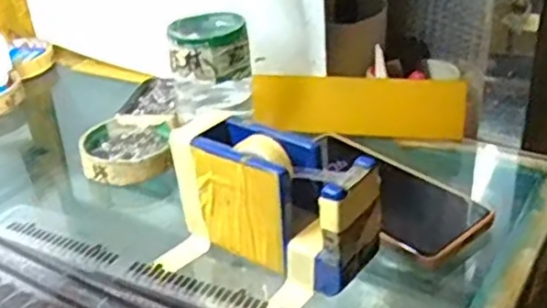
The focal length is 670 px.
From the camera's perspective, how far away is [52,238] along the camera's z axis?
48.6 centimetres

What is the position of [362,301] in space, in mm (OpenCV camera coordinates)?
(86, 142, 648)

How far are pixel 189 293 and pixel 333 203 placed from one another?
0.388 ft

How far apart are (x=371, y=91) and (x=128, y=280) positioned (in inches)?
10.68

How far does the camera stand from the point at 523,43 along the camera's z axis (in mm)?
511

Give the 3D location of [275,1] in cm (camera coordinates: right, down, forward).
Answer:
(0.2, -13.7, 60.0)

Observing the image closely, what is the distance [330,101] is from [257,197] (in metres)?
0.215

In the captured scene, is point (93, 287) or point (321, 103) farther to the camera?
point (321, 103)

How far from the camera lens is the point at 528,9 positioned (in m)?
0.499

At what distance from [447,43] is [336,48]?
113 mm

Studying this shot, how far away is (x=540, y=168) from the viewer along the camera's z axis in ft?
1.759

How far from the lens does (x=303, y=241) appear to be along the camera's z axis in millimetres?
413

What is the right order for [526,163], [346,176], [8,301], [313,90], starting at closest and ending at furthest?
[346,176] → [8,301] → [526,163] → [313,90]

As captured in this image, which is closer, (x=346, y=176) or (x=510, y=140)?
(x=346, y=176)

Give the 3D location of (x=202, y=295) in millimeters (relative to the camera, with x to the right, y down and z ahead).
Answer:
(-45, 90, 424)

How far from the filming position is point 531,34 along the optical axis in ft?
1.656

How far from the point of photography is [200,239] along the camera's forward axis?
47.4 cm

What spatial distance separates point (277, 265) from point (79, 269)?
0.452ft

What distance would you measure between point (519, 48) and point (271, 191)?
0.242 metres

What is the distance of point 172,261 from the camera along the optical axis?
0.478 meters

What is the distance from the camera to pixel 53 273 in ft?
1.484

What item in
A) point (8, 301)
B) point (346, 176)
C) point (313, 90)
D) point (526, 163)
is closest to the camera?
point (346, 176)

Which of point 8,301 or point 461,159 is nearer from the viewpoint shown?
point 8,301
